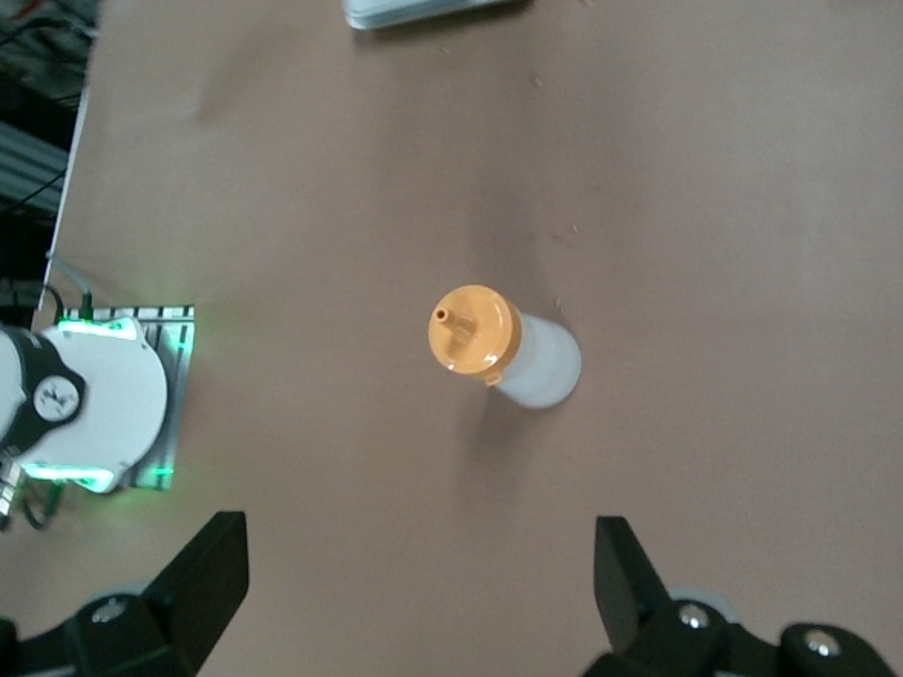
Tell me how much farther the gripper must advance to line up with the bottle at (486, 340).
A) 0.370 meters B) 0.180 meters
B)
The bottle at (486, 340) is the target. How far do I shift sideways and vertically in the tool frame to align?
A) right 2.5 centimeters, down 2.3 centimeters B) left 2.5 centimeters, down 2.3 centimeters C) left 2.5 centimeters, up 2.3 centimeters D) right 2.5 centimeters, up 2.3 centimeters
D)
